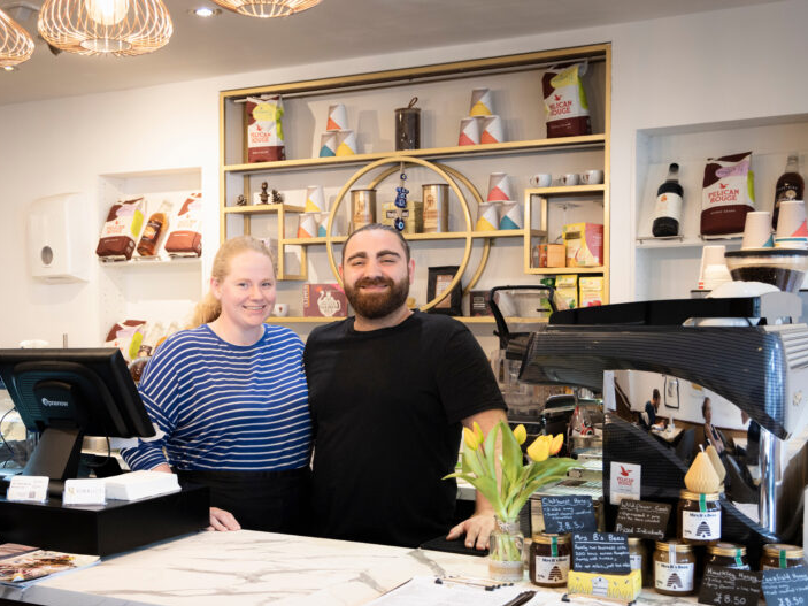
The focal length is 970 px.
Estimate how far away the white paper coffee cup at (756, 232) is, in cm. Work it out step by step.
Endpoints: (756, 210), (756, 249)
Physical size ≈ 9.8 cm
Size in the image = 249 - 210 = 39 px
Distance = focal length · physical size / size in the image = 970 · 9.8 / 39 = 243.7 cm
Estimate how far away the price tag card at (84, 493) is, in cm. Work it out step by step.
Endpoints: (62, 492), (106, 492)
Physical size ≈ 9.8 cm
Size in the image = 106 - 62 = 44 px
Distance = focal length · physical size / size in the image = 970 · 9.8 / 44 = 216.0 cm
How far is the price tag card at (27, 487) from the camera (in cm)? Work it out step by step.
Endpoints: (7, 488), (48, 490)
Physical size ≈ 9.3 cm
Size in the image = √((48 - 7)² + (490 - 488)²) = 41 px
Distance = focal length · physical size / size in the image = 970 · 9.3 / 41 = 220.0 cm
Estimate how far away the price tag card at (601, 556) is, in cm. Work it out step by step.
Endpoints: (571, 553), (629, 553)
Physical size ≈ 10.6 cm
Size in the image = 629 - 571 = 58 px
Distance = focal length · physical size / size in the image = 970 · 10.6 / 58 = 177.3 cm
